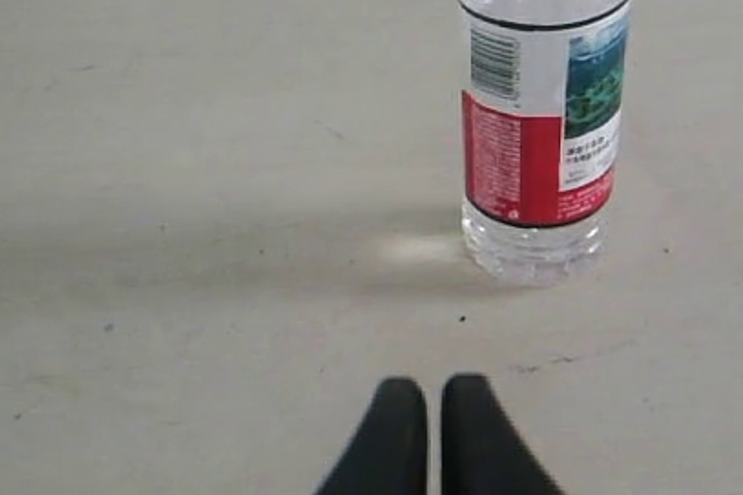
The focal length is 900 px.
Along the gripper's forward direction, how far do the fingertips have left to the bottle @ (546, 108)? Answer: Approx. 21.7 centimetres.
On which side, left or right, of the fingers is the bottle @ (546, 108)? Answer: right
